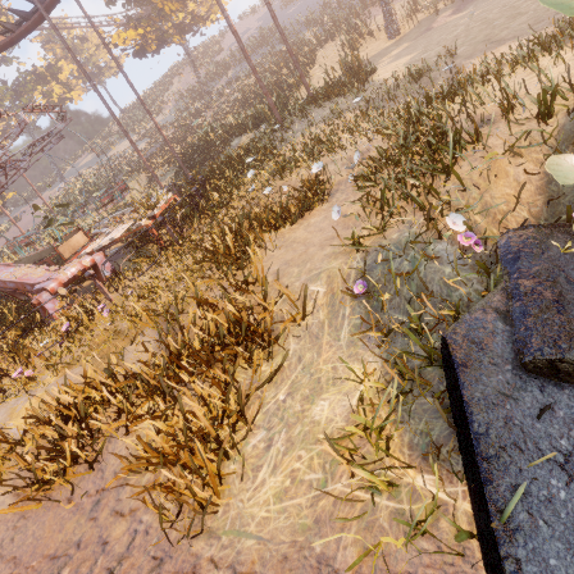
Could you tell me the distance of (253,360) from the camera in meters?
4.14

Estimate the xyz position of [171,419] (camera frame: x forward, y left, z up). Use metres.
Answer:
(4.02, 1.07, -1.23)

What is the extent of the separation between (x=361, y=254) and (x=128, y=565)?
299 cm

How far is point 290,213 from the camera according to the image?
22.8ft

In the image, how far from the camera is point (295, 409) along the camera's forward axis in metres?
3.38

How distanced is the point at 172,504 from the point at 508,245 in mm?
2971

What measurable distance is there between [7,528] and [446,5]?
26190 millimetres

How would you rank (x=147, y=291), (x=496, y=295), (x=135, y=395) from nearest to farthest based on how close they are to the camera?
(x=496, y=295) → (x=135, y=395) → (x=147, y=291)

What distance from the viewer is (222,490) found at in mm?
3074

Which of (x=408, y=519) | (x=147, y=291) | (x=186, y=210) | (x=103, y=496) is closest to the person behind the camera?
(x=408, y=519)

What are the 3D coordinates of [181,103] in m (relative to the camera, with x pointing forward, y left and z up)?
(50.03, 12.83, 22.74)

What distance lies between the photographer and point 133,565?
294cm

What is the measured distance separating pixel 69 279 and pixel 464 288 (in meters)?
8.41

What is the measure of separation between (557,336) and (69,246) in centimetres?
1152

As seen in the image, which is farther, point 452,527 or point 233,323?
point 233,323

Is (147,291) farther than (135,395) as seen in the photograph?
Yes

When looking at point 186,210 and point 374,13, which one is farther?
point 374,13

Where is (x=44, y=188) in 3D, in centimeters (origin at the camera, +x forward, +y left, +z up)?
(5915, 3377, 1396)

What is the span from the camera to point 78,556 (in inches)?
130

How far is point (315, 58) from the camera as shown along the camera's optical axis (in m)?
27.5

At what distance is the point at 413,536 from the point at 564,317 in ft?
4.45

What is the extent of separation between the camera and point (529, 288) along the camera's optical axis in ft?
7.51

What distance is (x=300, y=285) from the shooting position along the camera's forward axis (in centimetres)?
447
